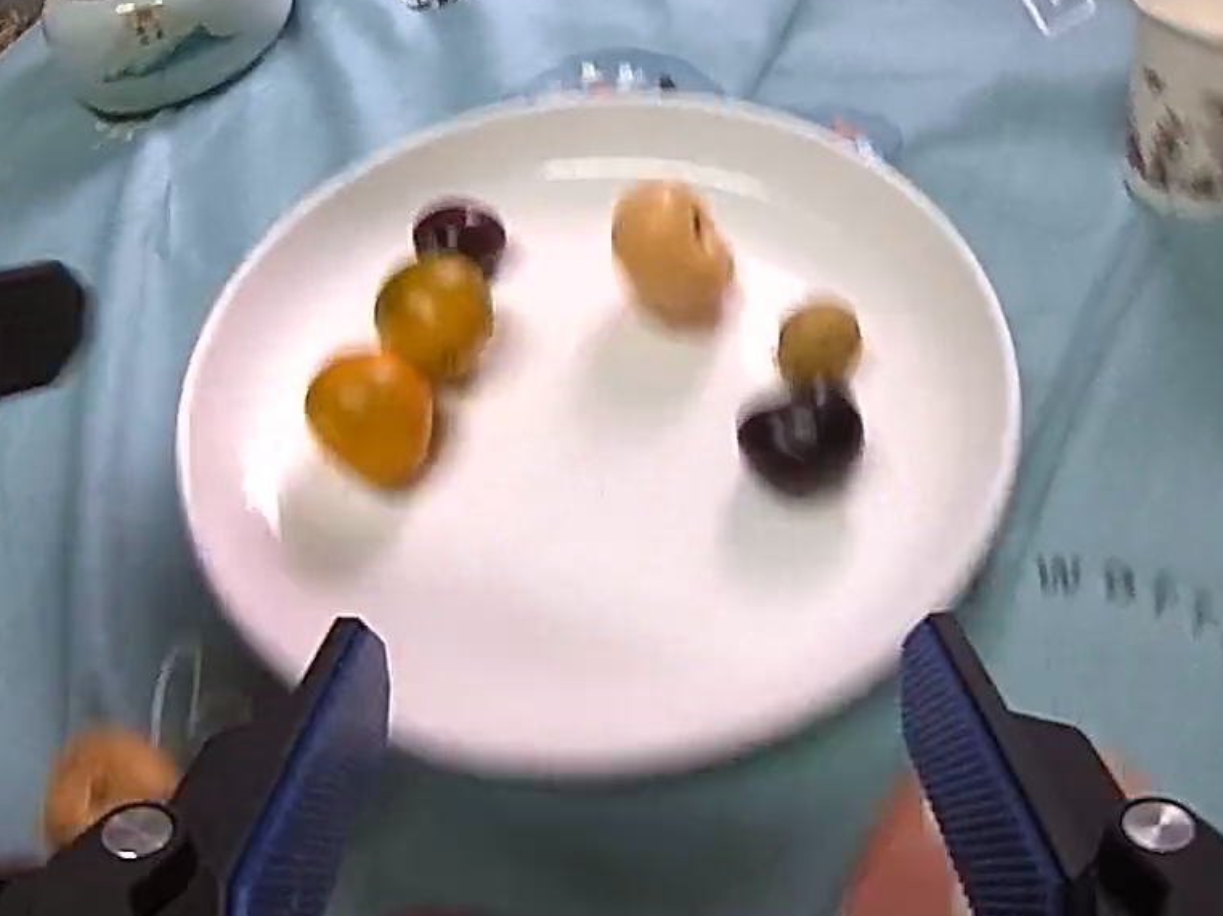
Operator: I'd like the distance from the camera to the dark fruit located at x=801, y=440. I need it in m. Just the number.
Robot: 0.270
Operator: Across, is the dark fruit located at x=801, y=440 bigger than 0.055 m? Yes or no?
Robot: No
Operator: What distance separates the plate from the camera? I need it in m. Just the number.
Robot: 0.270
